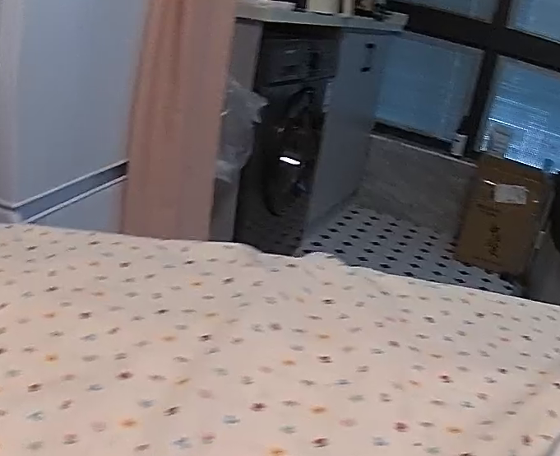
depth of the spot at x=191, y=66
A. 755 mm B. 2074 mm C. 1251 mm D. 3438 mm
C
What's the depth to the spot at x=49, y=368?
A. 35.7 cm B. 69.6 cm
A
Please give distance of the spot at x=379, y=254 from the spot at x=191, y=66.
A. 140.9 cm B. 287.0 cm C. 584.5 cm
A
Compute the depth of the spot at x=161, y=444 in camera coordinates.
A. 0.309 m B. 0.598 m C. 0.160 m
A
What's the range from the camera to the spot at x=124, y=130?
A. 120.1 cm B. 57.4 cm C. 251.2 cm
A
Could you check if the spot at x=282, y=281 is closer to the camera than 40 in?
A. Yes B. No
A
